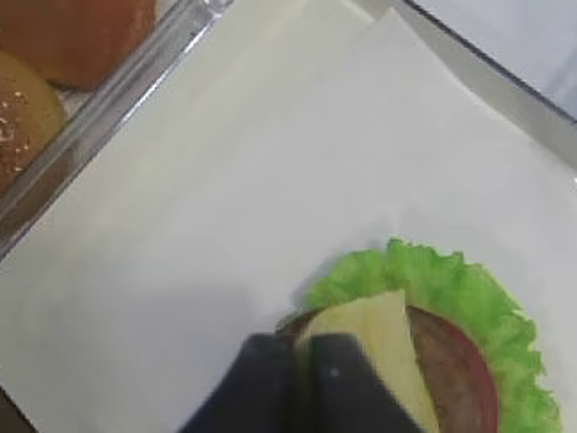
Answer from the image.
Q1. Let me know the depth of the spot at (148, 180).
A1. Approximately 42.9 cm

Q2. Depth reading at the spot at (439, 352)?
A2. Approximately 32.1 cm

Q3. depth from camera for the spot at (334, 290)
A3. Approximately 36.2 cm

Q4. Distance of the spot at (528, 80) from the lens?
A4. Approximately 38.5 cm

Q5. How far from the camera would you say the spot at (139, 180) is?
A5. Approximately 42.9 cm

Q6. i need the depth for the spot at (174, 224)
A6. Approximately 41.8 cm

